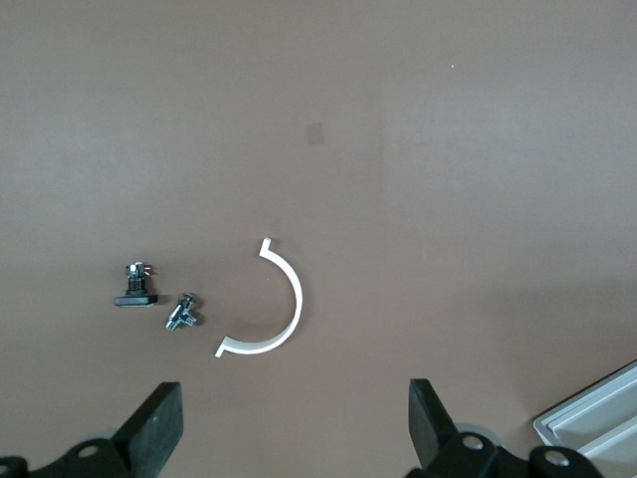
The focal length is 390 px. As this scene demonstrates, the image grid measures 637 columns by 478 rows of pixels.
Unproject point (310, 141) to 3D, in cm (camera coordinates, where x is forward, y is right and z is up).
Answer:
(55.8, -1.7, 14.7)

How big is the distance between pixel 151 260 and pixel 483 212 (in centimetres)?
50.2

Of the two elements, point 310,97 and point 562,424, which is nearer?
point 310,97

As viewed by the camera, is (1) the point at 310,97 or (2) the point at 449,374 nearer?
(1) the point at 310,97

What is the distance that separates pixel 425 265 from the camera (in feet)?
1.911

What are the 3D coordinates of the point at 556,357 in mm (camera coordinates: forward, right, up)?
(601, 370, -179)

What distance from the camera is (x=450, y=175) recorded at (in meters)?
0.564

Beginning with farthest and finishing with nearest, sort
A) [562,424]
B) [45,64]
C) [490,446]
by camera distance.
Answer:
[562,424] → [45,64] → [490,446]

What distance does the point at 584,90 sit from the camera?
1.795 ft

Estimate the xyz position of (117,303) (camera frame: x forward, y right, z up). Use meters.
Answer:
(0.566, -0.301, -0.088)

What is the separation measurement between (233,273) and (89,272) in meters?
0.221

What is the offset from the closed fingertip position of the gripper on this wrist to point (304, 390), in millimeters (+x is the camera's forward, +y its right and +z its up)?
(445, -17, -171)

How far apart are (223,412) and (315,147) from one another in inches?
17.28

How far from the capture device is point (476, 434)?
0.108 m

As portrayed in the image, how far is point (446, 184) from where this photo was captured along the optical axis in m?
0.566

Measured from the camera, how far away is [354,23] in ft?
1.757

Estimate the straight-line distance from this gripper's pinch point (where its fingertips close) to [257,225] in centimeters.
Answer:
42.8

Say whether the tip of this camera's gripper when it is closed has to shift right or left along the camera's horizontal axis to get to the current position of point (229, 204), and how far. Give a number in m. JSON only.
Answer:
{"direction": "left", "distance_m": 0.126}

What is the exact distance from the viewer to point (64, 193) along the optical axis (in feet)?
1.865

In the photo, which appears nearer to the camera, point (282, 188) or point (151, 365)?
point (282, 188)

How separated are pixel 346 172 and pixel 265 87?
0.168 meters

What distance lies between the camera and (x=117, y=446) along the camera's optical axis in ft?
0.364

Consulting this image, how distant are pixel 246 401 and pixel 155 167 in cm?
38.7

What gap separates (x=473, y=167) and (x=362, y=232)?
0.187m

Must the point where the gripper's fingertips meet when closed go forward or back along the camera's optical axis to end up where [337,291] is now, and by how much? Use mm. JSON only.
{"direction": "forward", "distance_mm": 424}

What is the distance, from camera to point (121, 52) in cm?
54.1

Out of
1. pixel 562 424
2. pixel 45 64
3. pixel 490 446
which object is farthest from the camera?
pixel 562 424
